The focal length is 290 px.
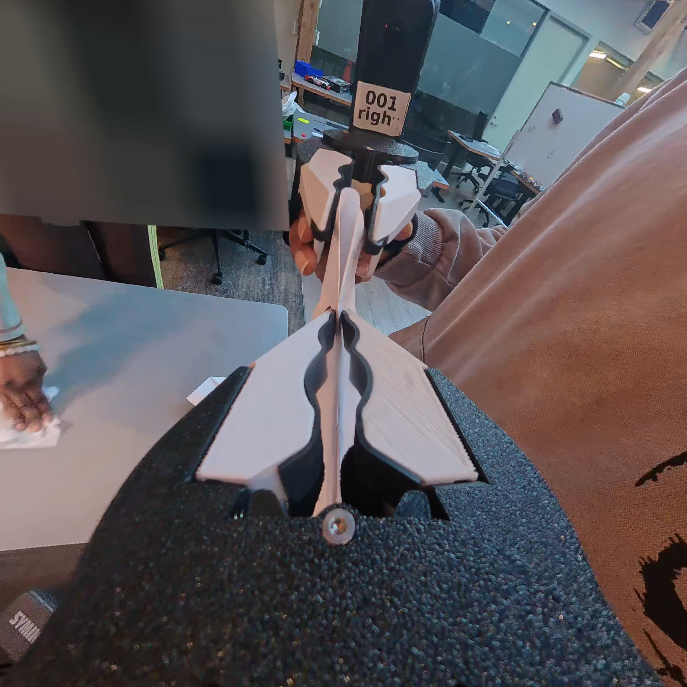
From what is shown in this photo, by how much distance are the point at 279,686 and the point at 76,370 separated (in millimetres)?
756

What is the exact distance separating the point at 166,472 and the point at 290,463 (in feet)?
0.091

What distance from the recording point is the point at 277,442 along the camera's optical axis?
7.2 cm

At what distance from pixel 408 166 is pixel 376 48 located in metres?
0.073

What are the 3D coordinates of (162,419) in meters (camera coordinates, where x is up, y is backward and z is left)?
(-0.149, -0.568, 0.357)

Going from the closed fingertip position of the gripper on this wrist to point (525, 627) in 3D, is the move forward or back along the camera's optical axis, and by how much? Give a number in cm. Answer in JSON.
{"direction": "back", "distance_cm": 11.2}

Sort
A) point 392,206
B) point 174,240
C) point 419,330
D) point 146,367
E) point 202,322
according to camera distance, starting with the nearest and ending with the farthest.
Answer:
1. point 392,206
2. point 419,330
3. point 146,367
4. point 202,322
5. point 174,240

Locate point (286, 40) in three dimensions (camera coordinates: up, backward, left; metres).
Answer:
(4.001, -3.808, 0.759)

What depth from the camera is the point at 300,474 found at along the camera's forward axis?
0.229 ft

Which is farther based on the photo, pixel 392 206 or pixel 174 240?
pixel 174 240

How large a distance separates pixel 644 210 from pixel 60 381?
83.0cm

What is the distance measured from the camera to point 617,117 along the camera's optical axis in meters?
0.249

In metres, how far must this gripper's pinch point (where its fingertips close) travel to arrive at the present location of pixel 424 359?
0.156

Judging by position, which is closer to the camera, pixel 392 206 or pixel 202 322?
pixel 392 206

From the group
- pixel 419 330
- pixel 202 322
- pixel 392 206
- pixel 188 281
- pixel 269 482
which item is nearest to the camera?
pixel 269 482

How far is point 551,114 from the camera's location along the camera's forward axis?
242.3cm

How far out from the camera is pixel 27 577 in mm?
388

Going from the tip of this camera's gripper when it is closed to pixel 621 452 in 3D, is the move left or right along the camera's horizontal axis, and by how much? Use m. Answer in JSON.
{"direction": "right", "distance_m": 0.127}

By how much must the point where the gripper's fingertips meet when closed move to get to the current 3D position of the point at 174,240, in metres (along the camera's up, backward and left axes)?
(0.676, -1.775, 1.131)

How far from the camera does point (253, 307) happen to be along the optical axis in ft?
2.746

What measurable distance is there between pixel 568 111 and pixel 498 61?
406.3cm

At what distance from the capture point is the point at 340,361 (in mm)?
140

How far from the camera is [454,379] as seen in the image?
233 millimetres

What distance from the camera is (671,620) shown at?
0.118m

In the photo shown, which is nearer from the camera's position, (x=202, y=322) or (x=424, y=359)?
(x=424, y=359)

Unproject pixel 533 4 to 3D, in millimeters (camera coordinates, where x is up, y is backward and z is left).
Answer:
(5261, -4468, -2948)

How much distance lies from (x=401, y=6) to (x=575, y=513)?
29.0cm
